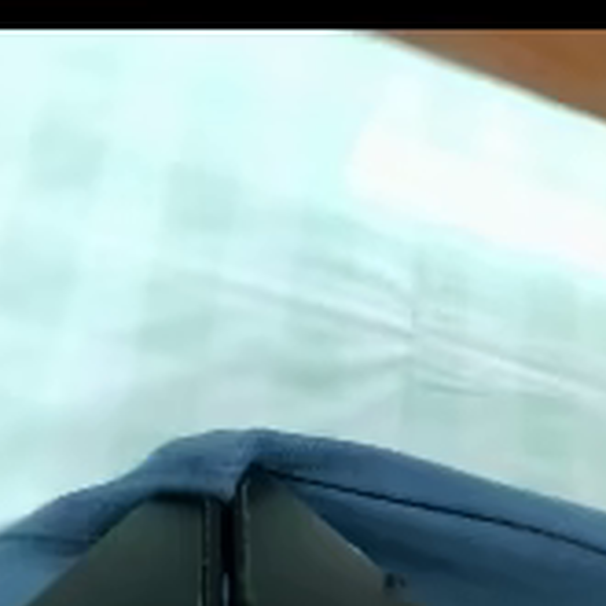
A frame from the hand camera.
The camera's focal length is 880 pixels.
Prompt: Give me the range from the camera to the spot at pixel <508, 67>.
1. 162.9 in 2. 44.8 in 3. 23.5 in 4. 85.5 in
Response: 3

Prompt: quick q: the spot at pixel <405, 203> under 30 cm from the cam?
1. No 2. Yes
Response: 1

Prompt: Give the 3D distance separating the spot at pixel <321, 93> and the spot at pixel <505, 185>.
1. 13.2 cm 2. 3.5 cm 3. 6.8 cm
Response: 1

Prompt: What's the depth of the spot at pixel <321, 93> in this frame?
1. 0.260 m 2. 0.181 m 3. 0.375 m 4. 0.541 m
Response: 4

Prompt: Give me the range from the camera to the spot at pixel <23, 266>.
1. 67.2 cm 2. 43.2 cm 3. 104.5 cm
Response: 2

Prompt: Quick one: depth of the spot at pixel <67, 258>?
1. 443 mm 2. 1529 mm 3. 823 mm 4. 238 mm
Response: 1

